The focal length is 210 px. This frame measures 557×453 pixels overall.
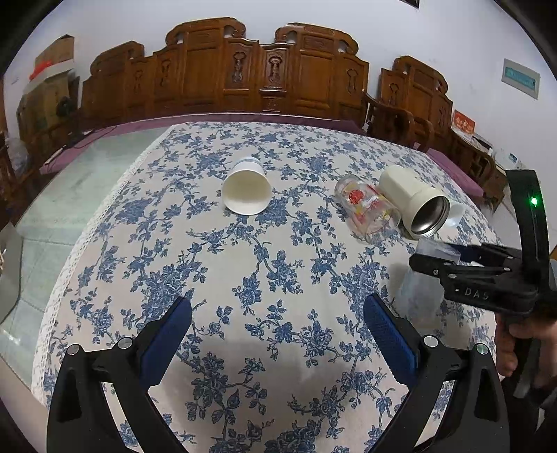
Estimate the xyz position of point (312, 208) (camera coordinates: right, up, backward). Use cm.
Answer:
(5.4, 4.5, -33.7)

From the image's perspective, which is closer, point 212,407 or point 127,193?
point 212,407

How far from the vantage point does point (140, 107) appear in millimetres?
1029

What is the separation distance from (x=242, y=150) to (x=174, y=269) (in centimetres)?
33.8

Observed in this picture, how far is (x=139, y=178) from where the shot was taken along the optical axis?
0.361 m

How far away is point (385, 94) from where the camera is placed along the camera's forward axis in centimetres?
108.4

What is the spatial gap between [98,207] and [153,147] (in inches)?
9.79

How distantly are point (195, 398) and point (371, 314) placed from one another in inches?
6.50

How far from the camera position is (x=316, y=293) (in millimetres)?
233

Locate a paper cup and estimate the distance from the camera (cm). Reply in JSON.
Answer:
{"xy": [247, 190], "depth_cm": 29.0}

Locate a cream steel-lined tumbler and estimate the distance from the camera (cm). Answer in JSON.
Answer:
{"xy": [414, 202], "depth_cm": 27.8}

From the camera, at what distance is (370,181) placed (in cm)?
43.1

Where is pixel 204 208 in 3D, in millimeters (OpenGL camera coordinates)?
(-113, 43, -313)

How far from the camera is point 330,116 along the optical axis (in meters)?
1.180

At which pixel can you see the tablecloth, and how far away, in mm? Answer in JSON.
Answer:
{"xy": [265, 286], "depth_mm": 233}

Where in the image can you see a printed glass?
(367,213)

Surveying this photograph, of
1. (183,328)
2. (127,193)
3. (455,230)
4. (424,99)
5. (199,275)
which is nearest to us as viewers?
(183,328)

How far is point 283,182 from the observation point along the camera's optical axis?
15.05 inches

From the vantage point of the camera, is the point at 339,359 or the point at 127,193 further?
the point at 127,193

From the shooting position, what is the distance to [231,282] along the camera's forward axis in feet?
0.760

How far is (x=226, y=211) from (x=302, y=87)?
3.877ft
